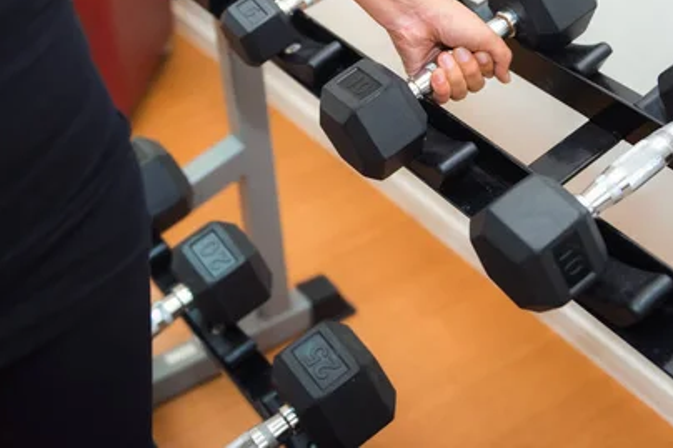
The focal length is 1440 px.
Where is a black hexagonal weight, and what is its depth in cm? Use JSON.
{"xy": [538, 243], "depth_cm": 95.8}
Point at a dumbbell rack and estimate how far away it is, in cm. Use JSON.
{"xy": [260, 230], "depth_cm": 155.4}
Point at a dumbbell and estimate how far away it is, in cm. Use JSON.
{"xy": [563, 222], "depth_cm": 96.4}
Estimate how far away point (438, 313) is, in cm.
168.2
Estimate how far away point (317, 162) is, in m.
1.933
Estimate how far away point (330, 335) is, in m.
1.185
